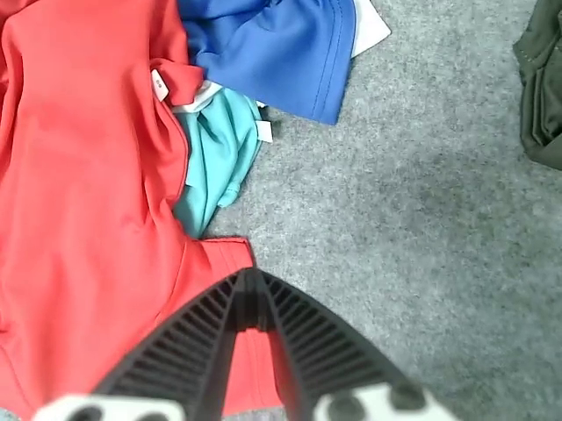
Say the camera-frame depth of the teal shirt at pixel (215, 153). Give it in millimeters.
254 mm

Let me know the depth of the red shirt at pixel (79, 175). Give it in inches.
10.1 in

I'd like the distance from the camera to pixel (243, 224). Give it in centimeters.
26.5 cm

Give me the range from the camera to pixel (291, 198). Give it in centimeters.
26.1 cm

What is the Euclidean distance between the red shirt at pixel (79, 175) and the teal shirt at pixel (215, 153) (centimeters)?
8.8 cm

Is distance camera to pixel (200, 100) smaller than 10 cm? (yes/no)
no

